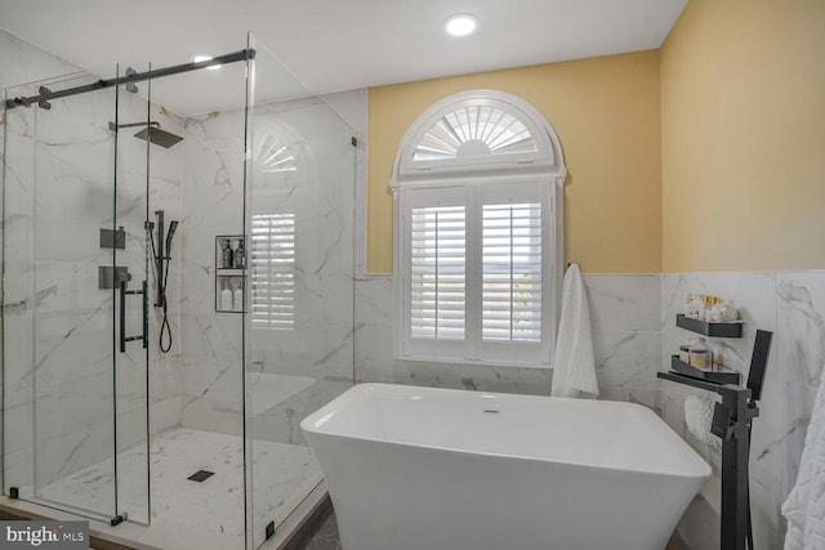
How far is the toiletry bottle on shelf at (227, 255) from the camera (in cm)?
262.3
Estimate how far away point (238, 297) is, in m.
2.58
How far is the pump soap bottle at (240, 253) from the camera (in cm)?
246.3
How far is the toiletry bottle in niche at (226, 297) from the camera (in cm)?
264.5
